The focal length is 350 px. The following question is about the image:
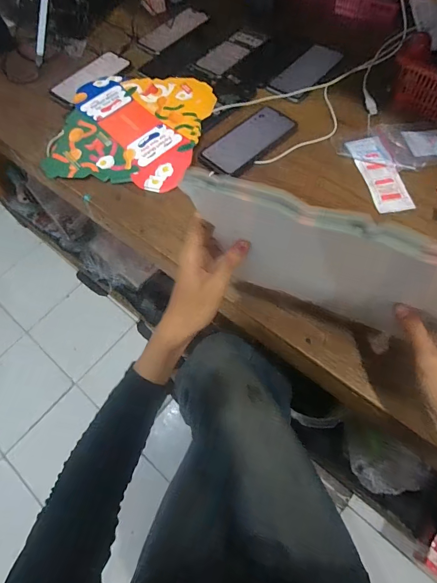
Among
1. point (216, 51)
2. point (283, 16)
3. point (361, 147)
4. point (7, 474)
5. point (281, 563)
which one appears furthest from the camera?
point (7, 474)

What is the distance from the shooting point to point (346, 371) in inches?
16.66

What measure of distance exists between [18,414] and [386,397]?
1204 mm

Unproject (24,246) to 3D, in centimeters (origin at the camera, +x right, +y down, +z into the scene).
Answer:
(-82.9, -19.1, 148.2)

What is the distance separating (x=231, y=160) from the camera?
578 millimetres

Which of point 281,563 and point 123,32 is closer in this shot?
point 281,563

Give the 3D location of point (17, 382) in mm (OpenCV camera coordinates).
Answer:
(-714, 321, 1235)

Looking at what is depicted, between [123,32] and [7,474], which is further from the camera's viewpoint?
[7,474]

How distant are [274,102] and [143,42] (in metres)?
0.341

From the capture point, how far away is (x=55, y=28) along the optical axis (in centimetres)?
74.1

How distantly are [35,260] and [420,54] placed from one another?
1.433 meters

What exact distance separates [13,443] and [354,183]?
4.114 feet

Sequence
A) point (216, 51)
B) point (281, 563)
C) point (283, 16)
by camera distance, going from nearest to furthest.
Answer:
point (281, 563), point (216, 51), point (283, 16)

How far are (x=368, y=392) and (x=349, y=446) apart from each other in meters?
0.513

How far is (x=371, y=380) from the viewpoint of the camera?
0.425 metres

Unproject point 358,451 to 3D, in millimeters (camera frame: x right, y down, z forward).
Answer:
(326, 370, 816)

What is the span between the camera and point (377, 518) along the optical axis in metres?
0.994

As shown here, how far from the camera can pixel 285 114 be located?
0.617 metres

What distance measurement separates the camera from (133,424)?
373 mm

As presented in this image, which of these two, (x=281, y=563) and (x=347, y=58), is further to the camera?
(x=347, y=58)

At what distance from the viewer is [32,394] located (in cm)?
122.2

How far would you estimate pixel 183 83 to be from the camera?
2.160 ft

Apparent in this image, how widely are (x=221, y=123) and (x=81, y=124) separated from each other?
0.258m
